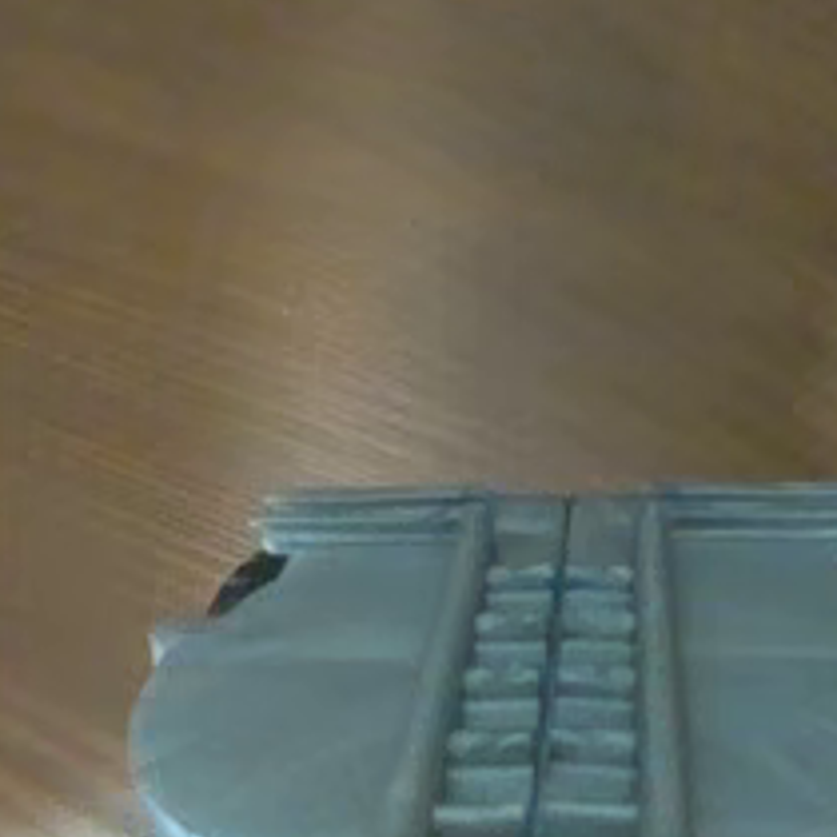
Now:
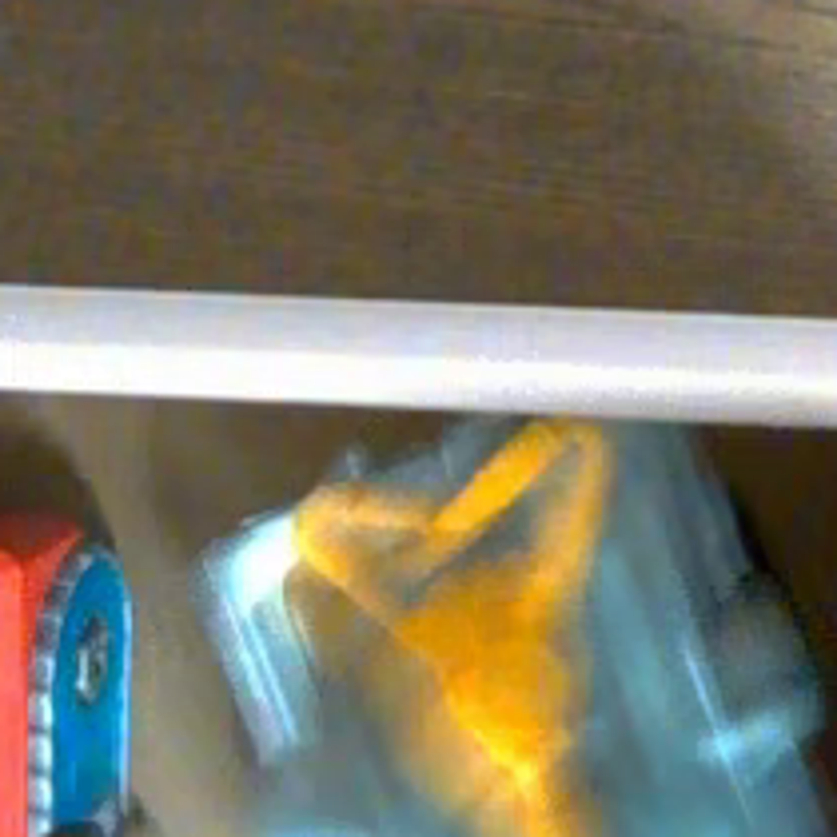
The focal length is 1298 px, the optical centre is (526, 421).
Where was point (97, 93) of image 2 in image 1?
out of view
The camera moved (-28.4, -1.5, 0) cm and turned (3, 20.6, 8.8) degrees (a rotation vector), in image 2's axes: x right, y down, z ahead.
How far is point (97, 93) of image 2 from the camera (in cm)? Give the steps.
Match in image 1: out of view, so can't triangulate
Estimated depth: about 17.1 cm
